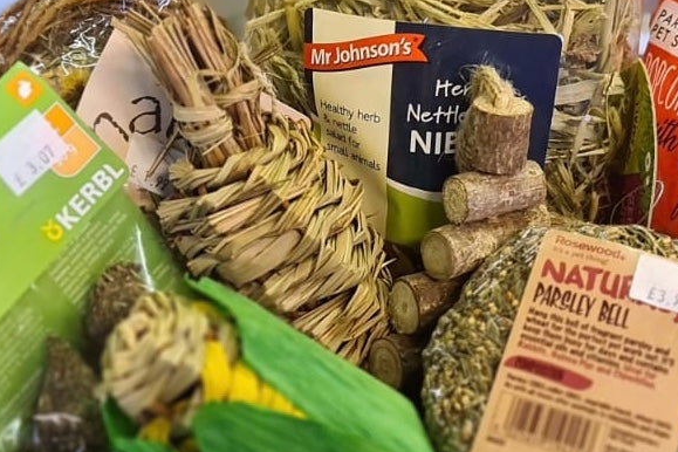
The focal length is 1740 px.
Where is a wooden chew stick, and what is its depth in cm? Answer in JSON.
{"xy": [473, 241], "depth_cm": 59.5}
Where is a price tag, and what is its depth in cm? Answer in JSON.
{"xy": [672, 286], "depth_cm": 55.6}
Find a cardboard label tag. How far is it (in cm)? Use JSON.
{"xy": [589, 395], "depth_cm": 54.1}
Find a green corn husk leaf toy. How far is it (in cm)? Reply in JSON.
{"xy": [275, 439], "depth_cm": 51.3}
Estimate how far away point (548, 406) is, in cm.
54.0
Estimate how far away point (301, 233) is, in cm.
57.5
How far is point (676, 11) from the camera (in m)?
0.644
